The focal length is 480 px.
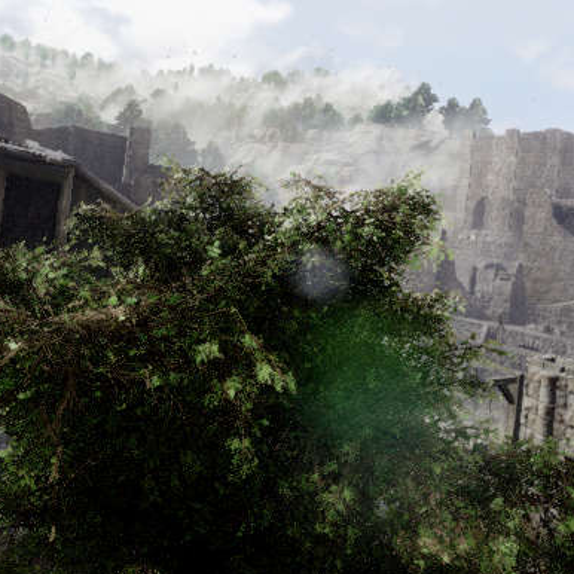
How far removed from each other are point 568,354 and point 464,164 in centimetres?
3194

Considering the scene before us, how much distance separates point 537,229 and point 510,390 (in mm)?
33420

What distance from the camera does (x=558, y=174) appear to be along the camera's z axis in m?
49.7

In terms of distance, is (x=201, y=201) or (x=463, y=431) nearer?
(x=463, y=431)

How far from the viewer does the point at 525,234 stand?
4336 cm

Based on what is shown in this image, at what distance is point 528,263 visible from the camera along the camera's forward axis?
4337 cm

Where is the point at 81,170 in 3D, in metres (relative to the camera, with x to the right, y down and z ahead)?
(-8.94, -5.19, 20.18)

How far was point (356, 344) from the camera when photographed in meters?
6.39

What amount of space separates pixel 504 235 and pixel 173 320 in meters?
56.3

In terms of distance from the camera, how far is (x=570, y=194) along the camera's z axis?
162ft

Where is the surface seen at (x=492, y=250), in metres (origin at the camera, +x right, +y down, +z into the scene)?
(22.00, -4.26, 50.54)

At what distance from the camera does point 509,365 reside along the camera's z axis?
98.4ft

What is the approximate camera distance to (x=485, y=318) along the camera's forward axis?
1419 inches

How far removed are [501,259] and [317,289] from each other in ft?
166

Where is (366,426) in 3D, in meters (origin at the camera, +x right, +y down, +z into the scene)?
(0.69, 1.15, 4.35)

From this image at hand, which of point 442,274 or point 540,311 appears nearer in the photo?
point 540,311

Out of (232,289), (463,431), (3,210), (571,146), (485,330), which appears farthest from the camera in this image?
(571,146)

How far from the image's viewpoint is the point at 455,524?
3707 mm

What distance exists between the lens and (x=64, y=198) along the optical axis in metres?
18.2

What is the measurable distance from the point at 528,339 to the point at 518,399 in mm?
18636

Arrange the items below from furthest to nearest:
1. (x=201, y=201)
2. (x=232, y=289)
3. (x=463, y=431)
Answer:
(x=201, y=201), (x=463, y=431), (x=232, y=289)

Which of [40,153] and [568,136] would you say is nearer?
[40,153]

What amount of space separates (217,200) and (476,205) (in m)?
53.8
